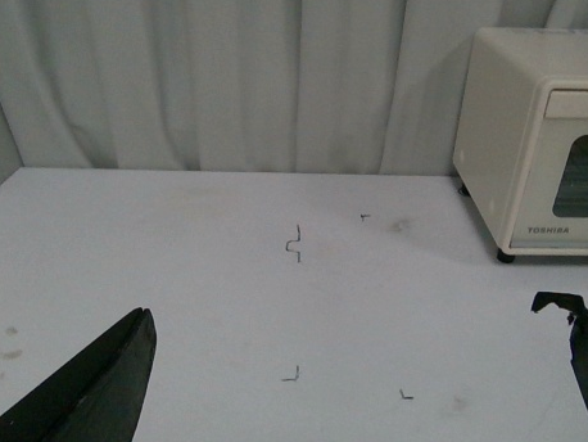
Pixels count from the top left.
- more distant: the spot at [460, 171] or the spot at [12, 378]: the spot at [460, 171]
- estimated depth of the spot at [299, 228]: 59.4 centimeters
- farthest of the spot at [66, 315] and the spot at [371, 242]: the spot at [371, 242]
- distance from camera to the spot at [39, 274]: 52.3 centimeters
